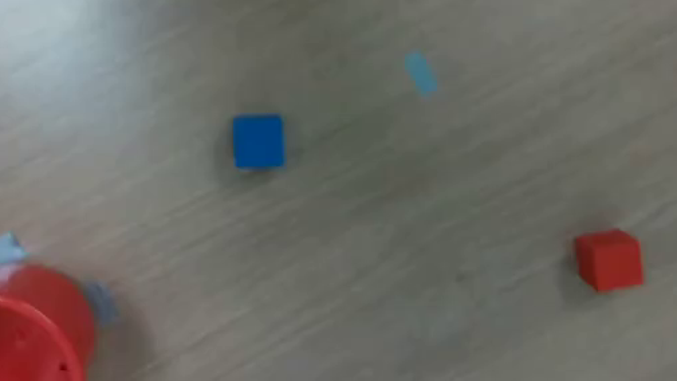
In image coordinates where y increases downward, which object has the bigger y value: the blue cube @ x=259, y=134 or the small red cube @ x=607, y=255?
The small red cube
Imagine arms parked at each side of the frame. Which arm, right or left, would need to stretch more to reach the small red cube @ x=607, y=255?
Left
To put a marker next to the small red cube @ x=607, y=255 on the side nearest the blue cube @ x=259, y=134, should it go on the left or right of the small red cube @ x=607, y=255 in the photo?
Left
